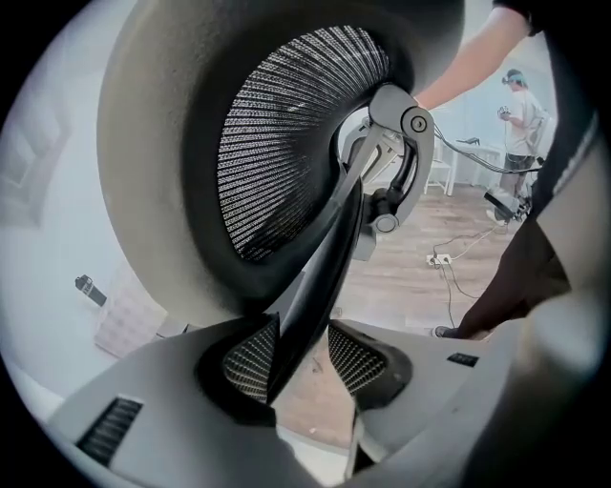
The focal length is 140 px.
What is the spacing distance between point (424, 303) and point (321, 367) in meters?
0.830

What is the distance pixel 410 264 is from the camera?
106.0 cm

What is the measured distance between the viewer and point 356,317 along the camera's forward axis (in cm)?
92.5

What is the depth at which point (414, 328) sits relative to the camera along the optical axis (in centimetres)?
71.8

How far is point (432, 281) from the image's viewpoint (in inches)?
34.63

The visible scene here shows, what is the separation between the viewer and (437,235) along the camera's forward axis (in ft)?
3.734

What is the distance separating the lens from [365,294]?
102.9 centimetres

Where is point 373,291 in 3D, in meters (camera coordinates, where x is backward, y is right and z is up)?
(-1.019, 0.520, -0.369)

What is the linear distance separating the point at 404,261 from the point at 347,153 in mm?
1181

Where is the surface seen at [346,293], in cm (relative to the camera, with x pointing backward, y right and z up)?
(-109.0, 31.7, -39.7)

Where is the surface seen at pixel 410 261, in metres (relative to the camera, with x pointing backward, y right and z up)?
(-1.073, 0.900, -0.157)

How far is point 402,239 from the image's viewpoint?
126.8 cm

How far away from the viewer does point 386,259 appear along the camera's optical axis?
1182 millimetres

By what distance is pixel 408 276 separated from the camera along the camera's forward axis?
3.249ft
